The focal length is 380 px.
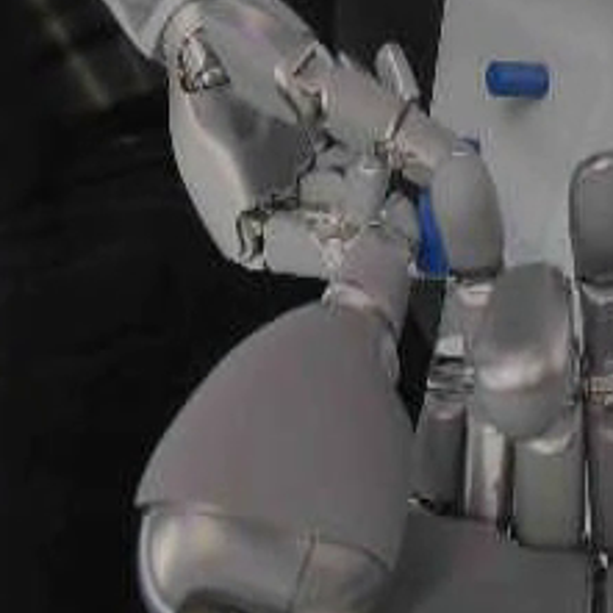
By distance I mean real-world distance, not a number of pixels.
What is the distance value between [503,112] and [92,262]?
3.894 feet

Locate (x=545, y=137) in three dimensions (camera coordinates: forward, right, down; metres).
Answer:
(0.177, 0.132, -0.078)

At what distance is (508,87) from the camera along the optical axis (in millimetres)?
161

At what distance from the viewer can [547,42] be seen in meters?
0.157

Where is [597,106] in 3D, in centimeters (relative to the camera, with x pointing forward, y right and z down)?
(14.5, 14.6, -8.5)

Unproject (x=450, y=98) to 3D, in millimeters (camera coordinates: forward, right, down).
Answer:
(262, 107, -131)

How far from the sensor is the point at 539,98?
0.565ft

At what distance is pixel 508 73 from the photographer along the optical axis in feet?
0.520

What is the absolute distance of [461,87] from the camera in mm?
244

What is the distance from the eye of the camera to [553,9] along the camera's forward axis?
0.157 metres

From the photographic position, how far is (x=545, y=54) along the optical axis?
0.527 ft

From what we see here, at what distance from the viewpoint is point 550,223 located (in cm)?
19.6

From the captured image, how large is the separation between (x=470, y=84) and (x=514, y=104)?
49mm

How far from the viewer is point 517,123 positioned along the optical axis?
0.644ft
